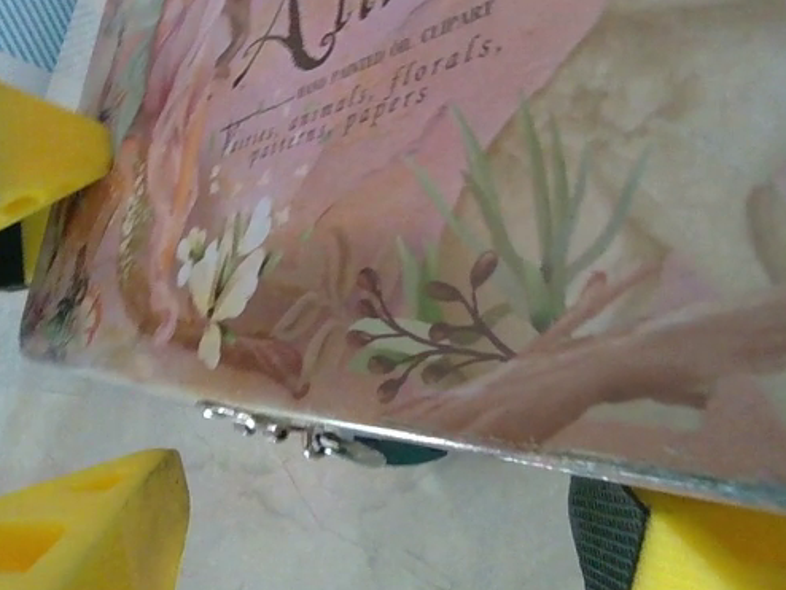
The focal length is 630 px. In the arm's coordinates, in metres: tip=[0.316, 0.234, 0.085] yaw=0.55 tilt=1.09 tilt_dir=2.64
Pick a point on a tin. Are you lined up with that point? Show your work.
Tin: at (506, 97)
Going straight down, the gripper lands at: (379, 479)
Offset right in the image ≈ 0.035 m
Offset up in the image ≈ 0.044 m
Image right, in the arm's axes = (cos(yaw), sin(yaw)) = (cos(0.55), sin(0.55)) = (0.853, 0.523)
Image up, in the arm's axes = (-sin(yaw), cos(yaw)) = (-0.523, 0.853)
Move = offset right * image right + offset up * image up = 0.035 * (0.853, 0.523) + 0.044 * (-0.523, 0.853) = (0.007, 0.056) m
Goal = tip + move = (0.316, 0.234) + (0.007, 0.056) = (0.323, 0.290) m
Distance to move = sqrt(0.007^2 + 0.056^2) = 0.056 m
Lined up (within 0.02 m)? 0.056 >= 0.02, so no
